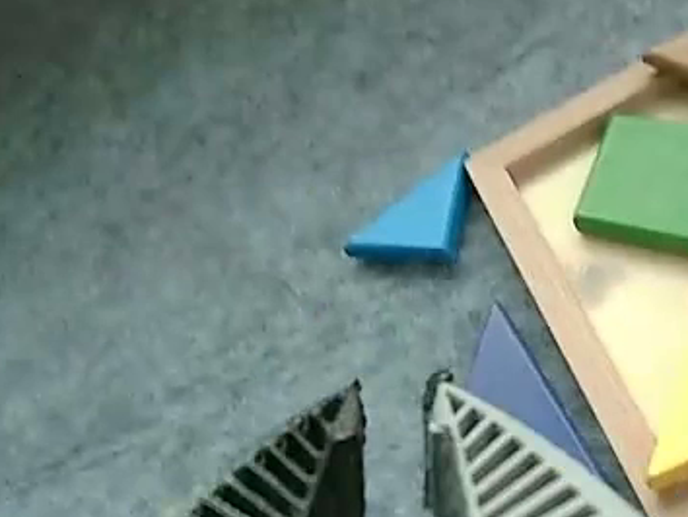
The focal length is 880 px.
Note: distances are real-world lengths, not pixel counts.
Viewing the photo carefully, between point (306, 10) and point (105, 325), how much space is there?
138mm

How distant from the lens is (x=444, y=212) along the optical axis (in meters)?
0.255

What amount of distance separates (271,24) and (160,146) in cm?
6.3

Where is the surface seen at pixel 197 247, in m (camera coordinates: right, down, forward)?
(-0.050, -0.004, 0.306)

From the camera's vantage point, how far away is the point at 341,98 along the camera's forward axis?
30.9 centimetres

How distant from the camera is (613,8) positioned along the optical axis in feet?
0.899

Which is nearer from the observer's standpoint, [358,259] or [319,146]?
[358,259]

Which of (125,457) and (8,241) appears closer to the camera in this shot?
(125,457)

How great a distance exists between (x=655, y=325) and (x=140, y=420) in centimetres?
16.0

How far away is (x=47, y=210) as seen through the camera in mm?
351

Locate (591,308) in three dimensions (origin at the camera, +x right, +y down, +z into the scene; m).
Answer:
(0.065, 0.013, 0.226)

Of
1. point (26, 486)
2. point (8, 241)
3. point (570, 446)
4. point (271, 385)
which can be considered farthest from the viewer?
point (8, 241)

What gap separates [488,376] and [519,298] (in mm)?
28

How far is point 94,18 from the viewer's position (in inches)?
15.57

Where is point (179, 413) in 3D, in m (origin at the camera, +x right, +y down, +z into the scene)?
(-0.051, 0.048, 0.277)

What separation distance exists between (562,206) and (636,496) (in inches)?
3.29

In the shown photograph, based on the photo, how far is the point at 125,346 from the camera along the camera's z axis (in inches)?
11.76

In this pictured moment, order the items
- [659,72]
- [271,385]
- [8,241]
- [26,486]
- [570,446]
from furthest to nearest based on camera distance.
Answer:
[8,241] > [26,486] > [271,385] > [659,72] > [570,446]

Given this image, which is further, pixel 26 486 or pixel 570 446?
pixel 26 486

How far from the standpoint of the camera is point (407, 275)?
26.3 cm

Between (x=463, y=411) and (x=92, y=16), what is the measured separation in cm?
32.8

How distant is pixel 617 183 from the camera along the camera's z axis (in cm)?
23.2

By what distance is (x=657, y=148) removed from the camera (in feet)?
0.760
